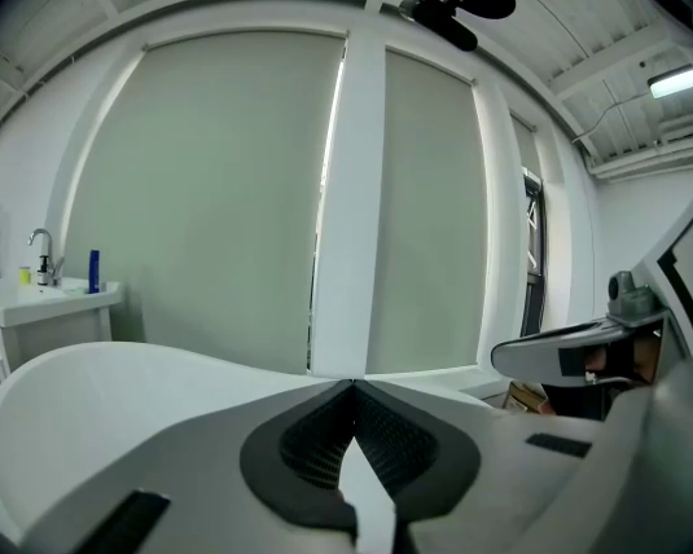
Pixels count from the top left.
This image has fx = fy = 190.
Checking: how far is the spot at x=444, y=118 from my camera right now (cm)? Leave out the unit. 98.6
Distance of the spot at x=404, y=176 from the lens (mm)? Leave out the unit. 926
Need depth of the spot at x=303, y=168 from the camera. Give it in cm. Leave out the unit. 82.9
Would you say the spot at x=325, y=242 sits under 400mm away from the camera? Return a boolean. false
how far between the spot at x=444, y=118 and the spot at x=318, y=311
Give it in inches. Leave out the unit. 54.9
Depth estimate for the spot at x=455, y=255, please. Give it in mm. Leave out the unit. 985
